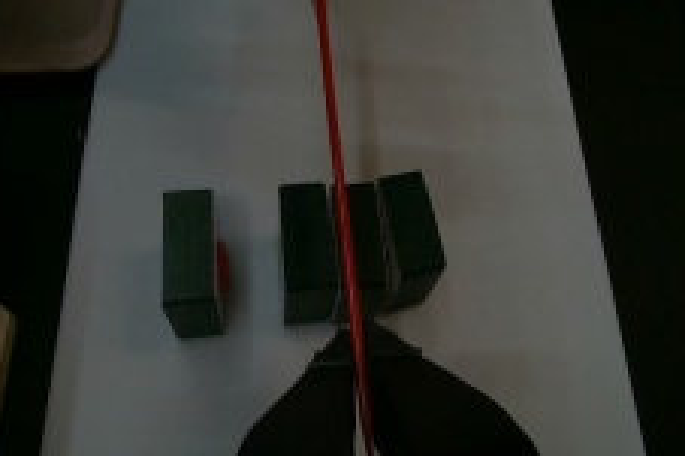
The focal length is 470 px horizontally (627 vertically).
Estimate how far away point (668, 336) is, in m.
0.224
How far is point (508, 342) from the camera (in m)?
0.213
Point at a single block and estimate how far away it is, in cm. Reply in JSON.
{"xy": [188, 258], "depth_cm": 17.1}
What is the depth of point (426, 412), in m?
0.088
